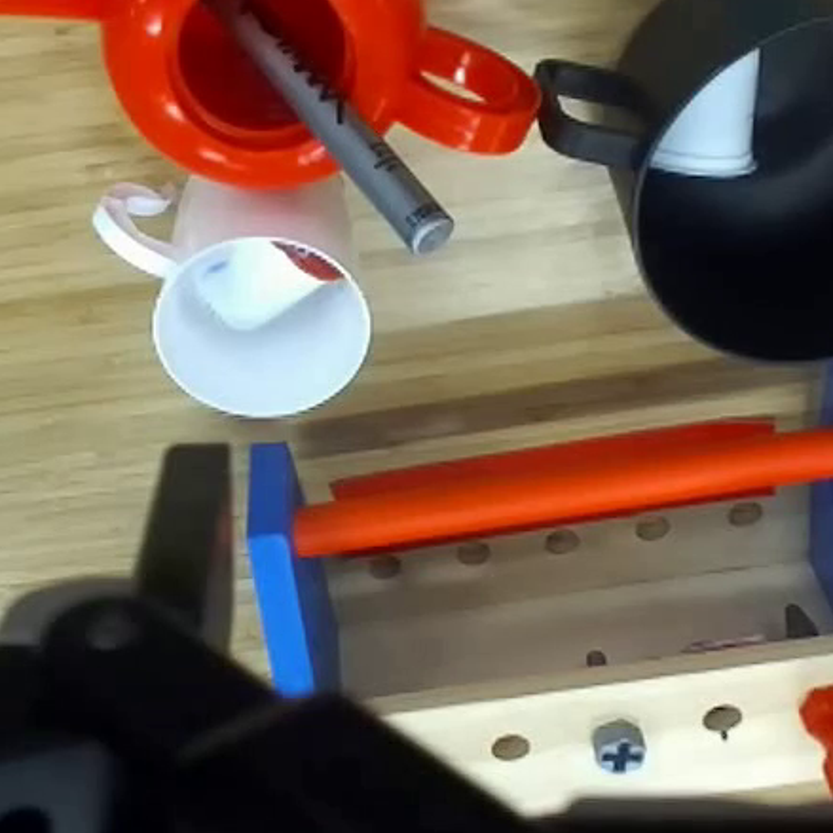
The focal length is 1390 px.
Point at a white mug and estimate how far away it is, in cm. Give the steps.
Pixel: (260, 321)
Opposite edges: (153, 311), (350, 270)
Apparent size = √((350 − 153)² + (311 − 270)²) = 201 px
Real size ≈ 6.9 cm
Depth = focal length × real size ÷ apparent size = 1390 × 6.9 ÷ 201 = 47.7 cm
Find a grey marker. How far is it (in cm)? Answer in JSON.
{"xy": [370, 164], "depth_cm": 39.5}
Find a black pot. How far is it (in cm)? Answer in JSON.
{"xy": [809, 255], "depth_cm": 51.4}
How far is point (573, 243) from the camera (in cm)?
55.5
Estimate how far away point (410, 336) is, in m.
0.58
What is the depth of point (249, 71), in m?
0.44
